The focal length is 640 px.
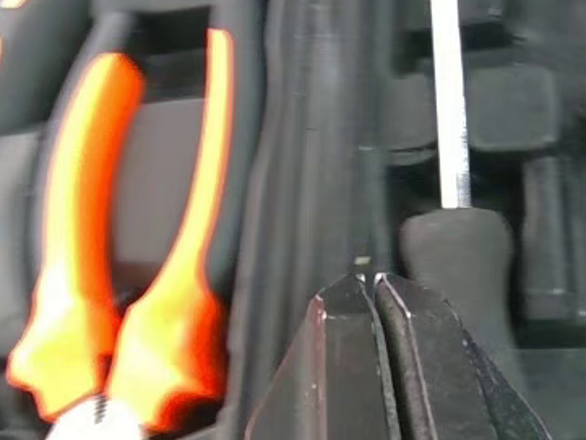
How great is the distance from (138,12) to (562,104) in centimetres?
10.8

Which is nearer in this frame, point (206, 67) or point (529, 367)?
point (529, 367)

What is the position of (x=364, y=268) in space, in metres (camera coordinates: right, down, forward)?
(0.013, 0.009, 0.115)

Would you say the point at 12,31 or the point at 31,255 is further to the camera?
the point at 12,31

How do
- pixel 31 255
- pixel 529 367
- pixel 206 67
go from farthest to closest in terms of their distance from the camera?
pixel 206 67
pixel 31 255
pixel 529 367

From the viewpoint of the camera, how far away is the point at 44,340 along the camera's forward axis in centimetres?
12.6

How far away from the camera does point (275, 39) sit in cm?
14.2

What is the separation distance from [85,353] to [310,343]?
65 millimetres

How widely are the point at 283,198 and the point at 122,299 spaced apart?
41 millimetres

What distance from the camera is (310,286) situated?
0.114 meters

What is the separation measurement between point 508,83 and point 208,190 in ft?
0.205

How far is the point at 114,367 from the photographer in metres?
0.126

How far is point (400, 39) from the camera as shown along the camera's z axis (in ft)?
0.467

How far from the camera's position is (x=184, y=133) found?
0.149m

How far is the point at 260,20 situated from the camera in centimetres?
14.9

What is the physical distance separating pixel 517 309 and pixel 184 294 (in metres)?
0.061

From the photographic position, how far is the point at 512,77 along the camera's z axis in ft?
0.410

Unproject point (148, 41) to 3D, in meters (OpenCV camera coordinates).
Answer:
(-0.037, -0.046, 0.172)

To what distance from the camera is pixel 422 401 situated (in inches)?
2.50

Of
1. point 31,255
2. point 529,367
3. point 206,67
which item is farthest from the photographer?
point 206,67

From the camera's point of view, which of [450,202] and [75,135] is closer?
[450,202]

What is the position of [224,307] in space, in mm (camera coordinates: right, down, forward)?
(-13, 17, 122)

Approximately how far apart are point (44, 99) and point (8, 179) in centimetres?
2.5
